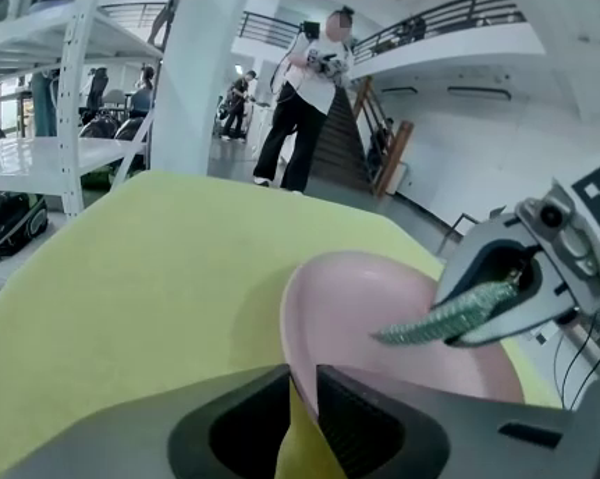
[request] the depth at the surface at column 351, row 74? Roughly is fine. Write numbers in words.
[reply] Four thousand five hundred thirteen millimetres
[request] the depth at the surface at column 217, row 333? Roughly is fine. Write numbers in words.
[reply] One hundred forty-nine millimetres
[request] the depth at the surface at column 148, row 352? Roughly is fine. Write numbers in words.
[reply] One hundred fourteen millimetres
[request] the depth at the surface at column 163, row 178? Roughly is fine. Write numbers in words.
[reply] Three hundred seventy-one millimetres
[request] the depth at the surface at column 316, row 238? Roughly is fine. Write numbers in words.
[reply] Three hundred forty-six millimetres
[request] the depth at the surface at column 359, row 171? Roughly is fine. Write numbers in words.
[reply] Three thousand four hundred seventy-four millimetres
